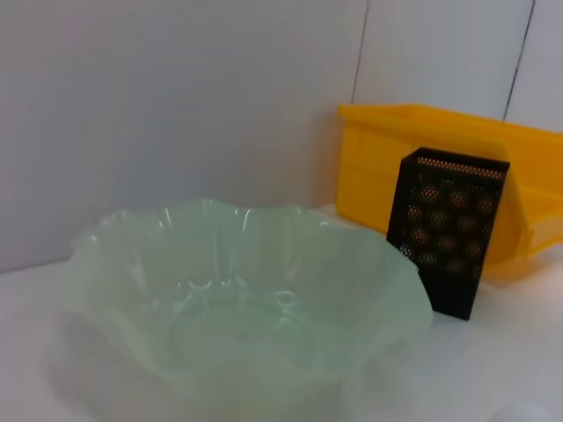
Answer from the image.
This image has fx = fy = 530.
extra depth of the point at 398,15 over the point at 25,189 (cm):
22.3
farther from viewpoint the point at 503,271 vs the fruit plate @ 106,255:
point at 503,271
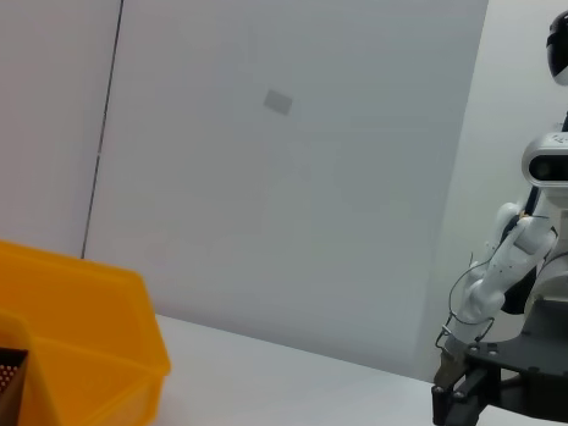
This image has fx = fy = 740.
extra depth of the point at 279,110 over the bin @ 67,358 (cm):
30.0
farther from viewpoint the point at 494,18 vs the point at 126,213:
point at 494,18
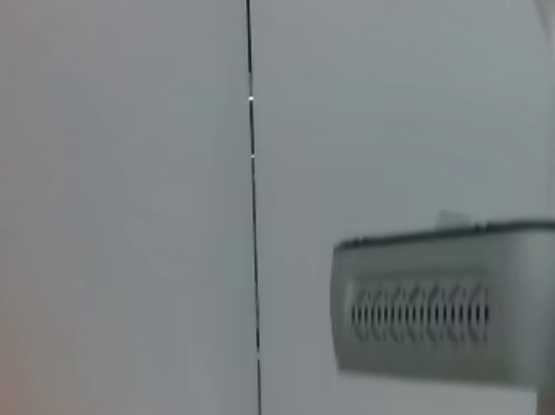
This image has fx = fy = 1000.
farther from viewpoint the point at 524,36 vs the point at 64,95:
point at 524,36
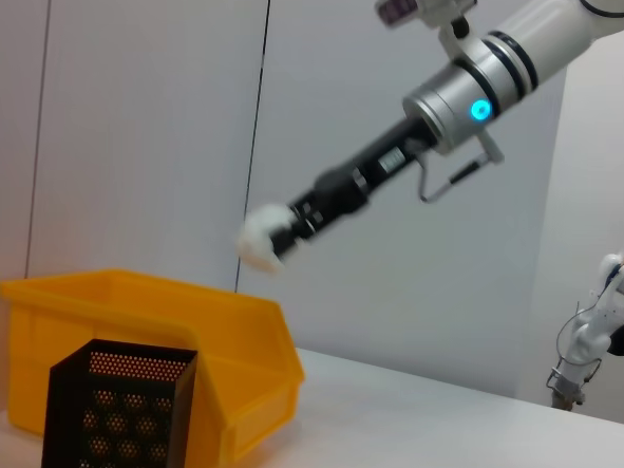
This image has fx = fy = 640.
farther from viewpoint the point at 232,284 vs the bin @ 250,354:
point at 232,284
